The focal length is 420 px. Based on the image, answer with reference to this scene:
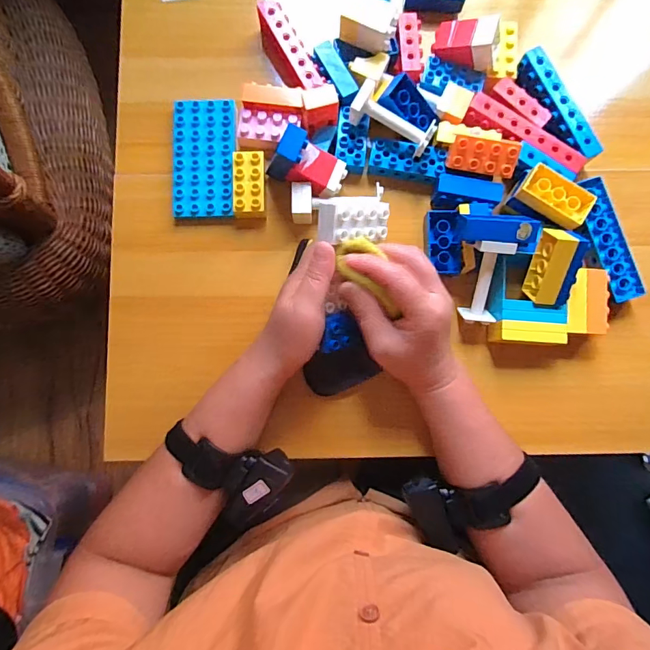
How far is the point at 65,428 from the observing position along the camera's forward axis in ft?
2.986

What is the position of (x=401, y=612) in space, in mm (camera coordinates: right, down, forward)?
(48, 181, 262)

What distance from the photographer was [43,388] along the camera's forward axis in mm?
900

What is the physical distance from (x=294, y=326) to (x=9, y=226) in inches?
18.78

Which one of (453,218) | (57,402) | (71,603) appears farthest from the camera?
(57,402)

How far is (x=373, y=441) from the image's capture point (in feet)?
1.395

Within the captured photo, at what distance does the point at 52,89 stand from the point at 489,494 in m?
0.847

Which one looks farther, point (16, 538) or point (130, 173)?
point (16, 538)

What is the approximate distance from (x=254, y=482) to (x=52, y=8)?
85.5 cm

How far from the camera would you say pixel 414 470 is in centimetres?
54.7

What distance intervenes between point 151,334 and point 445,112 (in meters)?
0.377

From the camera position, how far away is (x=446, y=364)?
36.4cm

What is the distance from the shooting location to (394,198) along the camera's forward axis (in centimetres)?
44.9

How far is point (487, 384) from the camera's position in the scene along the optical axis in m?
0.435

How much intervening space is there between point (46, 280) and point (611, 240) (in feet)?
2.425

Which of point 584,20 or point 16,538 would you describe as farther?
point 584,20

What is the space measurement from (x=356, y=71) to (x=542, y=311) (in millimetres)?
305

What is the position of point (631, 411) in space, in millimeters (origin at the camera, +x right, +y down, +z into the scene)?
(329, 93, 447)

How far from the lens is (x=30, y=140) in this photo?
1.970 ft

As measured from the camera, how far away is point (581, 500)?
0.608 m

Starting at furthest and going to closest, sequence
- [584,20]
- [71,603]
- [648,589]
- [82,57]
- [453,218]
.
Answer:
[584,20] > [82,57] > [648,589] > [453,218] > [71,603]

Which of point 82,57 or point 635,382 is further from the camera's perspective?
point 82,57

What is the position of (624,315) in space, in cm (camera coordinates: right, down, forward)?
(31.5, -1.0, 43.9)
